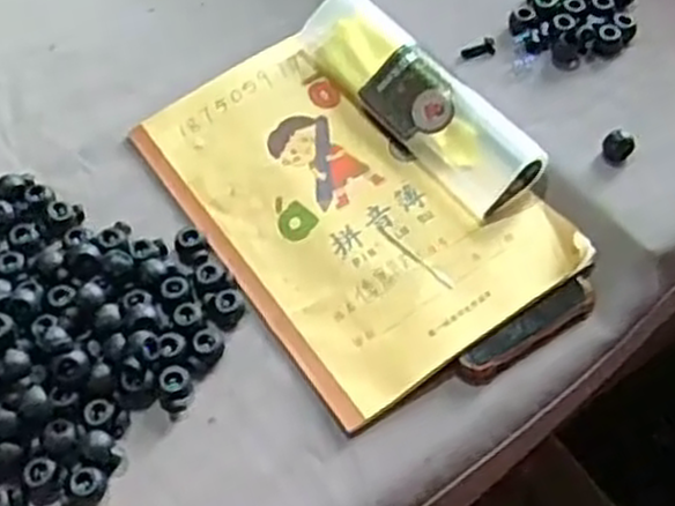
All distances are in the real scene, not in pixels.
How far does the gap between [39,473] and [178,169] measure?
0.168 m

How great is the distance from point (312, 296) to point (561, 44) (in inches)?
7.83

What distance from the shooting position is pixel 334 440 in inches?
15.55

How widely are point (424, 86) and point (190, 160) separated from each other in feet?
0.423

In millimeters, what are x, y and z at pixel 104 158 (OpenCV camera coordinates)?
(-124, -51, 486)

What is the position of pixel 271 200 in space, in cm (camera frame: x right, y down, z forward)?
(-3.3, -2.7, 45.8)

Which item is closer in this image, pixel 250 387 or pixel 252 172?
pixel 250 387

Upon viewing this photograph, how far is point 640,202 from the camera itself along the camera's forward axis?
0.432 meters

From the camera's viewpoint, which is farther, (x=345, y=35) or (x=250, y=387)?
(x=345, y=35)

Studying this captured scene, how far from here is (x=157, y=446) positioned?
0.397 meters

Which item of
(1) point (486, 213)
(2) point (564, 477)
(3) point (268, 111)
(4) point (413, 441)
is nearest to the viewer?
(4) point (413, 441)

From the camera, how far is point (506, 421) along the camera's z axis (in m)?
0.402

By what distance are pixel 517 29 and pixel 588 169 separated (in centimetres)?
10.2

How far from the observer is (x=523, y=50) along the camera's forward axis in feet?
1.614

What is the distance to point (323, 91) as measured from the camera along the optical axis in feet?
1.608

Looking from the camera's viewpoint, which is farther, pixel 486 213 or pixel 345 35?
pixel 345 35

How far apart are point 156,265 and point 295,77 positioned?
0.442ft

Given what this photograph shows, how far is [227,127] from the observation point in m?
0.484

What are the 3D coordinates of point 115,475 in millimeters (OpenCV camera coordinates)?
(-93, 93, 391)

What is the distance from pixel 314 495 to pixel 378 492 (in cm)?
2.7

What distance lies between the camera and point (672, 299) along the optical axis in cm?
42.6

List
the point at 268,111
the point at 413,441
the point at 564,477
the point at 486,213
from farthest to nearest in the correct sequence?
the point at 564,477
the point at 268,111
the point at 486,213
the point at 413,441

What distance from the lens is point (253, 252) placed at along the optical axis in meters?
0.446
